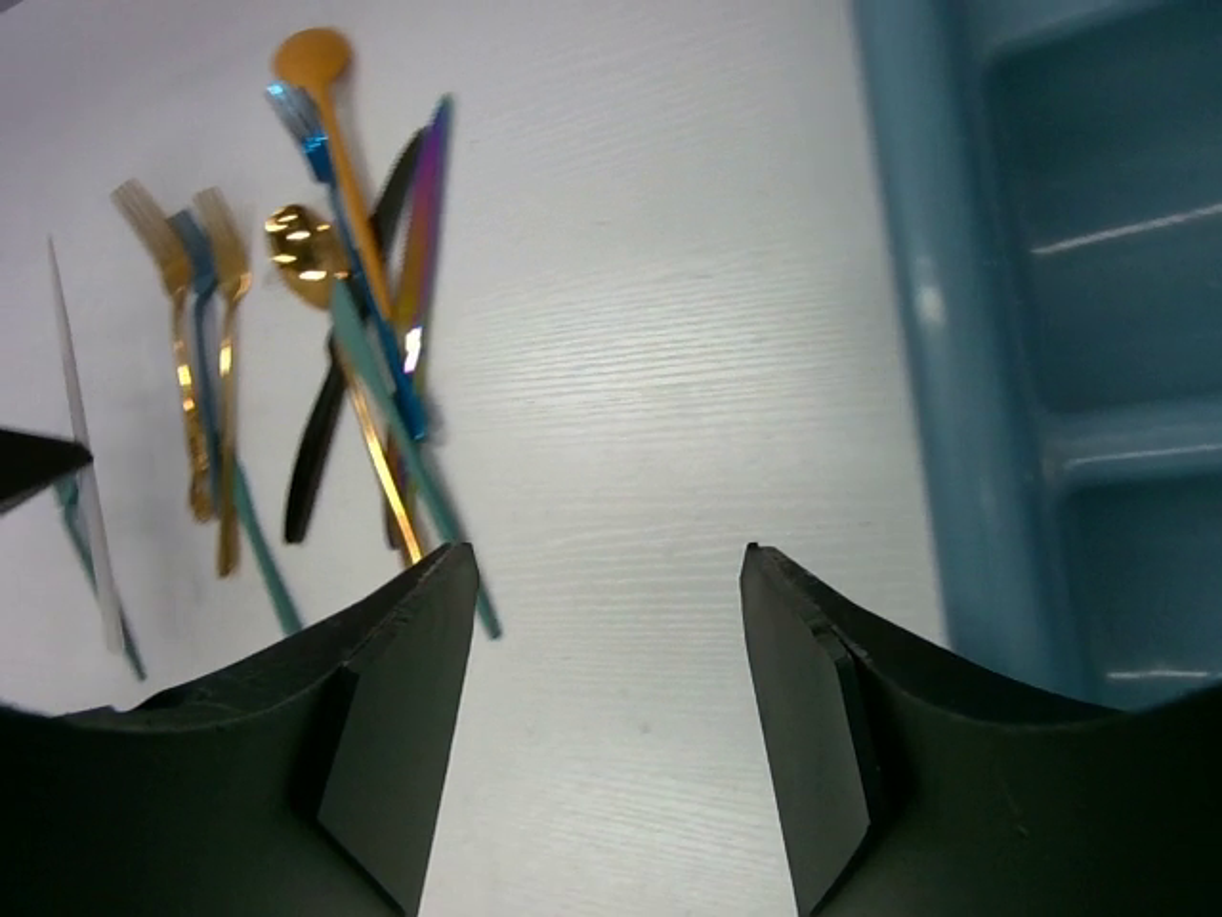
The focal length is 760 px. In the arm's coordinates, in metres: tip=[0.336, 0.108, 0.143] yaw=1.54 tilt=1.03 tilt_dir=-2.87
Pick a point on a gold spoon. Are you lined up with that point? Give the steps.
Gold spoon: at (308, 253)
Spot straight below the gripper: (781, 546)
Error right in the picture ≈ -0.228 m
Error up in the picture ≈ 0.144 m
Picture right, in the arm's axes = (cos(yaw), sin(yaw)) = (cos(1.54), sin(1.54)) = (0.031, 1.000)
Picture up, in the arm's axes = (-sin(yaw), cos(yaw)) = (-1.000, 0.031)
Move = error right · picture right + error up · picture up = -0.228 · (0.031, 1.000) + 0.144 · (-1.000, 0.031) = (-0.151, -0.224) m
New position = tip + move = (0.336, 0.108) + (-0.151, -0.224) = (0.185, -0.116) m
Distance to move = √((-0.151)² + (-0.224)²) = 0.270 m
Lined up (within 0.02 m)? 0.270 ≥ 0.02, so no
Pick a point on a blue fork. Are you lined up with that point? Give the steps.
Blue fork: at (294, 109)
Spot straight below the gripper: (781, 546)
Error right in the picture ≈ -0.244 m
Error up in the picture ≈ 0.226 m
Picture right, in the arm's axes = (cos(yaw), sin(yaw)) = (cos(1.54), sin(1.54)) = (0.031, 1.000)
Picture up, in the arm's axes = (-sin(yaw), cos(yaw)) = (-1.000, 0.031)
Move = error right · picture right + error up · picture up = -0.244 · (0.031, 1.000) + 0.226 · (-1.000, 0.031) = (-0.234, -0.237) m
New position = tip + move = (0.336, 0.108) + (-0.234, -0.237) = (0.102, -0.129) m
Distance to move = √((-0.234)² + (-0.237)²) = 0.333 m
Lined up (within 0.02 m)? 0.333 ≥ 0.02, so no
